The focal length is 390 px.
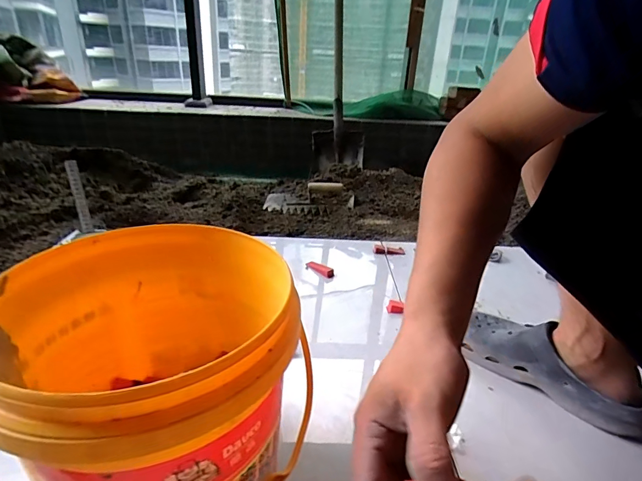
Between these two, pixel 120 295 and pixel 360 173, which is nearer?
pixel 120 295

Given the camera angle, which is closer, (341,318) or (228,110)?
(228,110)

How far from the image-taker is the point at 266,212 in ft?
3.963

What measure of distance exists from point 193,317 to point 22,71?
174.2cm

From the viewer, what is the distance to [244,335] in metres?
0.454

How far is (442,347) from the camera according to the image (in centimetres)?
27.3

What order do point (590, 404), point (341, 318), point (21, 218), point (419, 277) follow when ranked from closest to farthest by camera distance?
point (419, 277) → point (590, 404) → point (21, 218) → point (341, 318)

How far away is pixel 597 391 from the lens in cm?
50.0

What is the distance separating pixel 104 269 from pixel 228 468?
0.237 meters

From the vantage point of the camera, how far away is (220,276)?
449 millimetres

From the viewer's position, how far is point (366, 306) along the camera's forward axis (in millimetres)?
2295

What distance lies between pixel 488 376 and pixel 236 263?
0.409m

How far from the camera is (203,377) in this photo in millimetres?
237

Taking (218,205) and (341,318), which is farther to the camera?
(341,318)

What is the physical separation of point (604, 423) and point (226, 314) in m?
0.493

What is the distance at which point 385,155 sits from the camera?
1768mm

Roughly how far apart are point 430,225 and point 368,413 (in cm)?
17.4

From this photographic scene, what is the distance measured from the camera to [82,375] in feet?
1.354

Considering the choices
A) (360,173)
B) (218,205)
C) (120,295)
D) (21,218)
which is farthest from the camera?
(360,173)

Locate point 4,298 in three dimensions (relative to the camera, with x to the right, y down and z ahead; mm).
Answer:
(-258, 48, 318)

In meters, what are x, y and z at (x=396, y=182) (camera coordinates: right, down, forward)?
(0.261, -0.201, 1.351)

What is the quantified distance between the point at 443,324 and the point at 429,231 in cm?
9.5

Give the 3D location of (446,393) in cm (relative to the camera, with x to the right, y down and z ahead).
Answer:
(8.0, 9.8, 25.0)
